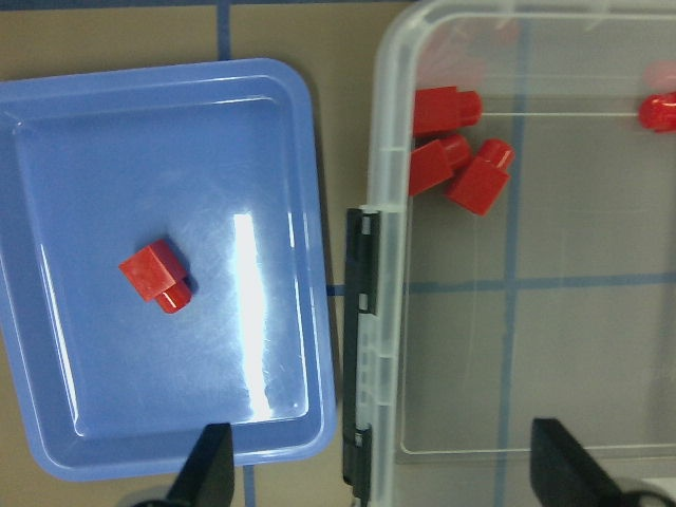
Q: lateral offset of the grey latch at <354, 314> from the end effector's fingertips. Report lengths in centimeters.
0.6 cm left

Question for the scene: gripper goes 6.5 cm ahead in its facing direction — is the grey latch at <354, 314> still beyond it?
yes

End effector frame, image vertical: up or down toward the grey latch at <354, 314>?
up

